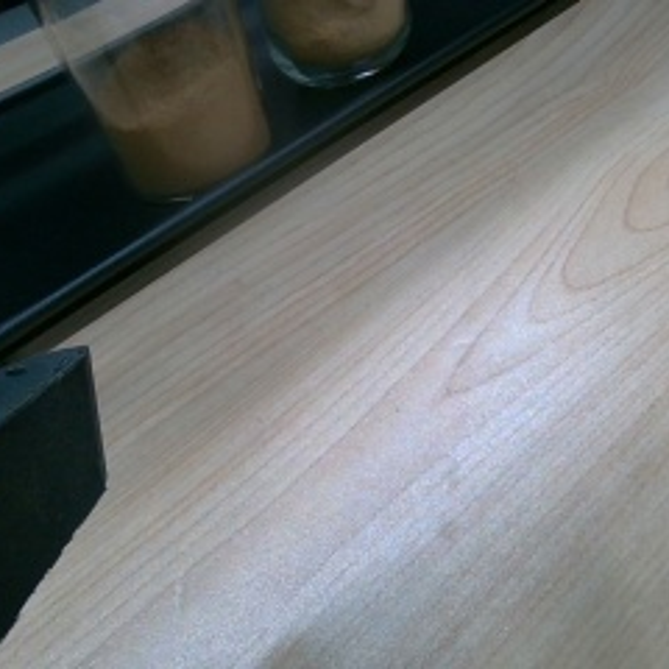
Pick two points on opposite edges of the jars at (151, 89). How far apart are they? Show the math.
True size: about 6.5 cm
Edge pixels: (94, 106), (249, 61)
Size in pixels = sqrt((249 - 94)^2 + (106 - 61)^2) = 161 px
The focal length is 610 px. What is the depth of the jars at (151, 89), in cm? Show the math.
Distance from the camera = focal length * true size / size in pixels = 610 * 6.5 / 161 = 24.6 cm
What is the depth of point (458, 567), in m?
0.141
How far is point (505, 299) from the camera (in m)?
0.195
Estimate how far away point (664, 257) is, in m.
0.194
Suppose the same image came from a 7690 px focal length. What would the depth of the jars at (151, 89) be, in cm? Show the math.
Distance from the camera = focal length * true size / size in pixels = 7690 * 6.5 / 161 = 310.5 cm
